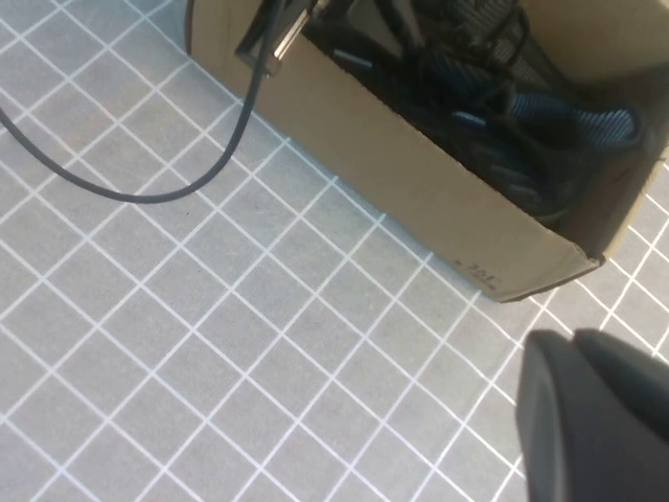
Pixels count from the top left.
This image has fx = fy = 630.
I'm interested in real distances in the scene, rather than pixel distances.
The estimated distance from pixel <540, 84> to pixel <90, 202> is 35.9cm.
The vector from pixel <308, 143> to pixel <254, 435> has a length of 21.8cm.
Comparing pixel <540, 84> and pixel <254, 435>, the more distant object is pixel <540, 84>.
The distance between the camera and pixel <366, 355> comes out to 46.0cm.
